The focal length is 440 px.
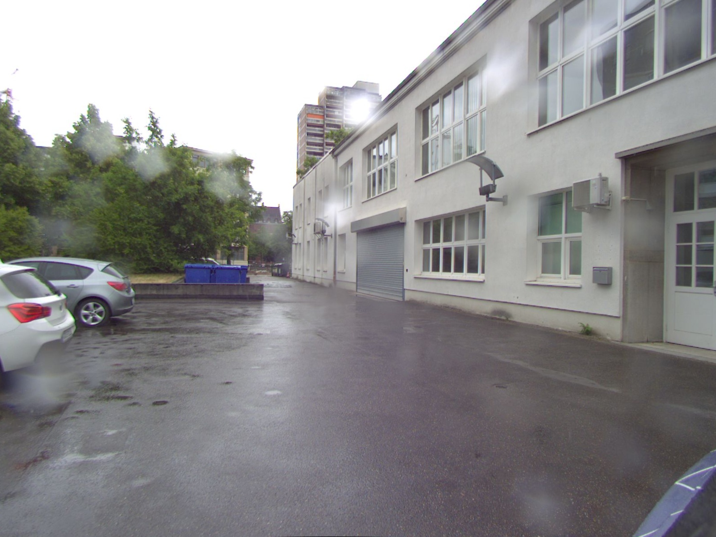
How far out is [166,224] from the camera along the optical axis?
24.3 metres

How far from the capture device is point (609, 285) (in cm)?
913

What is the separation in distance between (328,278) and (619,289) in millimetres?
22436

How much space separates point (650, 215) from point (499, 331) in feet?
11.7

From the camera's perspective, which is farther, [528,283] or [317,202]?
[317,202]

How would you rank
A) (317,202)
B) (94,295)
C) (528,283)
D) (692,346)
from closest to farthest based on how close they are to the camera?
1. (692,346)
2. (94,295)
3. (528,283)
4. (317,202)

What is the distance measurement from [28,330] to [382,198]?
676 inches

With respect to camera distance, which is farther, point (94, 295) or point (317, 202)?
point (317, 202)

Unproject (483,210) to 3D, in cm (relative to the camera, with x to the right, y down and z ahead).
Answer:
(383, -171, 1383)

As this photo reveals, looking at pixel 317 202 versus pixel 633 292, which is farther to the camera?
pixel 317 202

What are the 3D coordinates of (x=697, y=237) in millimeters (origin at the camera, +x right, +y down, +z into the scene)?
(6094, -545, 8375)

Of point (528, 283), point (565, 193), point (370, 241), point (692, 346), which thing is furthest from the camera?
point (370, 241)

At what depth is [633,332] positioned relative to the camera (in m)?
8.77

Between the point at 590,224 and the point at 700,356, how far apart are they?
10.6ft

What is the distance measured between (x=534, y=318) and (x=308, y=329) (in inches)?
220

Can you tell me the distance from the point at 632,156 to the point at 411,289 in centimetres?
1017

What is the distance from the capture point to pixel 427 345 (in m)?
17.6

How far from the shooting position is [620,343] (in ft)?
27.7

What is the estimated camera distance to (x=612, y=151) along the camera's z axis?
9061mm

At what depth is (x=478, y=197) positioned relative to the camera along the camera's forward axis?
529 inches

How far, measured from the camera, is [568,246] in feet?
34.8

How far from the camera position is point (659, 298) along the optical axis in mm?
8886

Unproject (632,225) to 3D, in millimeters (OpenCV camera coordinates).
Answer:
(5199, -781, 8748)
